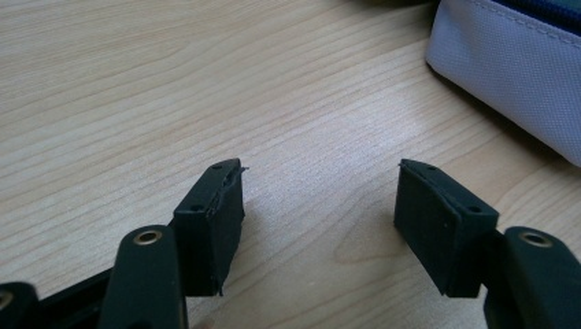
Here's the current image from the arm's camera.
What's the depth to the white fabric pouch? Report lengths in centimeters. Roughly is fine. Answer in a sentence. Relative to the camera, the white fabric pouch sits at a depth of 11 cm.
